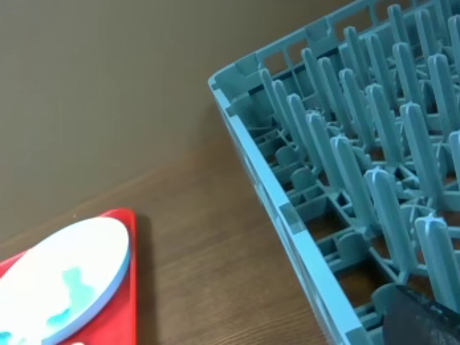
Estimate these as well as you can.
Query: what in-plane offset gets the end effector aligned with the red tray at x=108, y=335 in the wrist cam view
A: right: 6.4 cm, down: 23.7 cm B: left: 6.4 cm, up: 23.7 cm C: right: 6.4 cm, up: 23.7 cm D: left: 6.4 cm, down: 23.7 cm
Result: D
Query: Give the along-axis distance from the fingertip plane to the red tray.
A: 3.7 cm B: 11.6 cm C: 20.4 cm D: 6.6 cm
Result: C
